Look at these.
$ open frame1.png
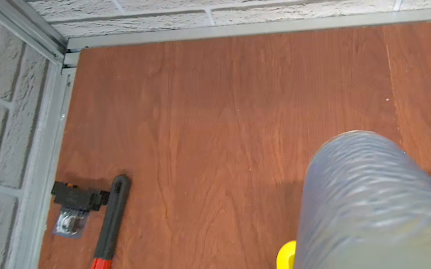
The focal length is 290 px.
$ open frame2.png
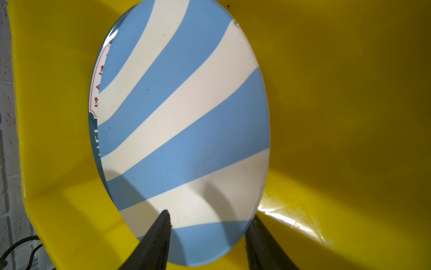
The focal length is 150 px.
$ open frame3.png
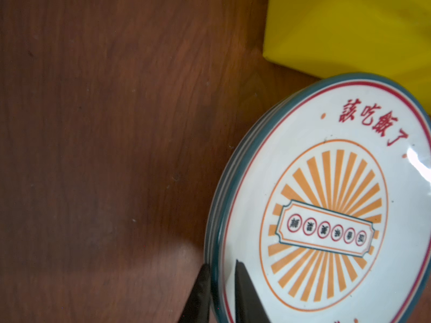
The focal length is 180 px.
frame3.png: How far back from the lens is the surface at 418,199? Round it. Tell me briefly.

Around 15 cm.

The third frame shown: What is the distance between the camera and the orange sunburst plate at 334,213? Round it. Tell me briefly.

14 cm.

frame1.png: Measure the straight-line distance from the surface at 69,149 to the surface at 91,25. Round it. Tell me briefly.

21 cm or so.

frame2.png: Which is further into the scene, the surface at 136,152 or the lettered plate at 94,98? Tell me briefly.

It would be the lettered plate at 94,98.

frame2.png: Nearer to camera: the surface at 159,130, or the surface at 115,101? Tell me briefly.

The surface at 159,130, by the look of it.

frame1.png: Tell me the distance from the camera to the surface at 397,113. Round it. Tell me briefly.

Roughly 39 cm from the viewpoint.

